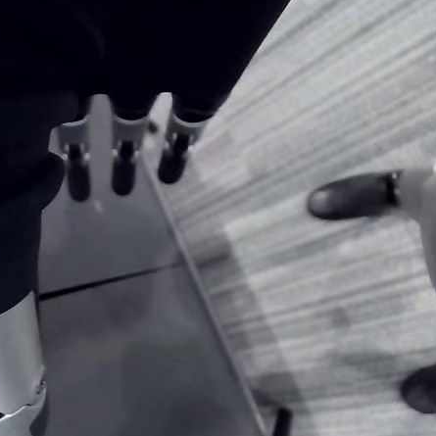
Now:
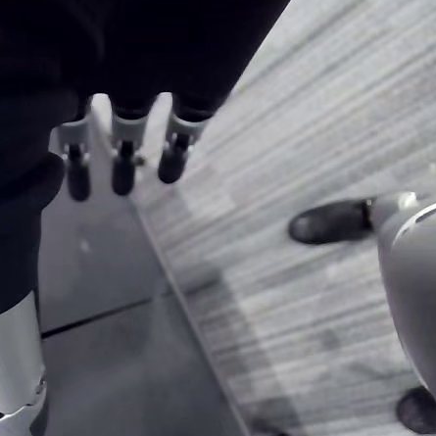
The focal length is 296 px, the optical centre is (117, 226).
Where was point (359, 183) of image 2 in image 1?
[384, 156]
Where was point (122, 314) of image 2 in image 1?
[134, 280]
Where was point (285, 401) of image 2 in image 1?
[288, 376]
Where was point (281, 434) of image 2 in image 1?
[282, 408]
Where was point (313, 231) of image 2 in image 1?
[332, 206]
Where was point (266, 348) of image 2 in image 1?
[272, 324]
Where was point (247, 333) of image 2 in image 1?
[254, 309]
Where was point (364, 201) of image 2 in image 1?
[390, 174]
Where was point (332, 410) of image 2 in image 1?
[336, 386]
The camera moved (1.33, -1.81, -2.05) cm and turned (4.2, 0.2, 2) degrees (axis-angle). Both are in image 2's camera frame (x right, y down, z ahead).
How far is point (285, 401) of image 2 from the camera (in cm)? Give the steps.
In image 1: (288, 376)
Lens distortion: small
Corrected for the turn = (288, 376) rotated by (-4.2, -0.2, -2) degrees = (299, 398)
Disparity in x = 299 - 285 = 14 px
Pixels from centre = 299 - 117 = 182 px
Depth = (focal length * move right - pixels from centre * move ahead) / disparity = (296 * 1.33 - 182 * (-2.05)) / 14 = (393.68 - (-373.1)) / 14 = 766.78 / 14 = 54.8 cm
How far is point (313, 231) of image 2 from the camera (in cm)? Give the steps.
In image 1: (332, 206)
Lens distortion: small
Corrected for the turn = (332, 206) rotated by (-4.2, -0.2, -2) degrees = (329, 220)
Disparity in x = 329 - 313 = 16 px
Pixels from centre = 329 - 117 = 212 px
Depth = (focal length * move right - pixels from centre * move ahead) / disparity = (296 * 1.33 - 212 * (-2.05)) / 16 = (393.68 - (-434.6)) / 16 = 828.28 / 16 = 51.8 cm
